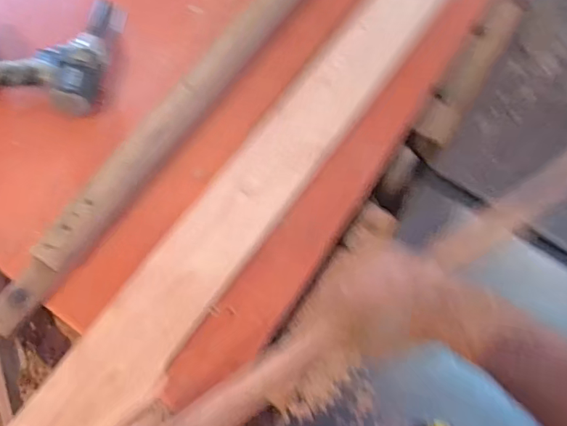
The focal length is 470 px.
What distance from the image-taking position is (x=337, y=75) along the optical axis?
0.77 m

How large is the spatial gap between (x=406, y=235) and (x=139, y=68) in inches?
19.12

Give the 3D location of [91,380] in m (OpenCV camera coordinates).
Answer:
(-0.228, 0.200, 0.528)

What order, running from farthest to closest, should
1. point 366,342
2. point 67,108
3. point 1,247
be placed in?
point 67,108 → point 1,247 → point 366,342

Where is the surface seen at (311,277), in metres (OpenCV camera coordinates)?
(0.031, 0.085, 0.650)

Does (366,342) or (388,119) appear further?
(388,119)

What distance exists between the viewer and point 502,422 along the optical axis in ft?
2.25

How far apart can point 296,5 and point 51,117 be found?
436mm

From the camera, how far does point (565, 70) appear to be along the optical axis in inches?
39.50

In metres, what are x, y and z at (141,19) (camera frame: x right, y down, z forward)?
(-0.232, -0.315, 0.742)

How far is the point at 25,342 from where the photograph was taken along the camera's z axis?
3.868ft

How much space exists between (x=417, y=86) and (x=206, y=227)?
422 millimetres

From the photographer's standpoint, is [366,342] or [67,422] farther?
[67,422]

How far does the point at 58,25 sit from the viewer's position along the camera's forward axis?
698 millimetres

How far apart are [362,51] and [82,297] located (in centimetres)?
56.3

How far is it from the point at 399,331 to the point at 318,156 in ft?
1.06

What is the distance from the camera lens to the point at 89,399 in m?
0.52

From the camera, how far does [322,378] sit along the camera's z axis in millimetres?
670

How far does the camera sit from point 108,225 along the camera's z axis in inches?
23.92

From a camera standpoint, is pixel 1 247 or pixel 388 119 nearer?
pixel 1 247

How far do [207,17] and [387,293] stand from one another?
554 millimetres

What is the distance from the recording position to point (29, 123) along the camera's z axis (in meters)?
0.65

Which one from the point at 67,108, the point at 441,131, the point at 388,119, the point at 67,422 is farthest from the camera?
the point at 441,131
